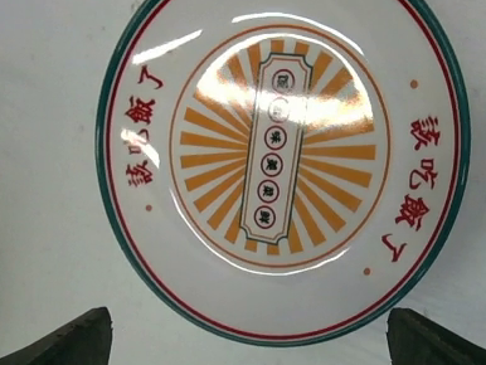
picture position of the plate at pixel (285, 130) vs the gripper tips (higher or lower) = higher
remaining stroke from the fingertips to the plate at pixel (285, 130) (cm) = 12.9
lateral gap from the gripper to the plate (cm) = 1.9 right
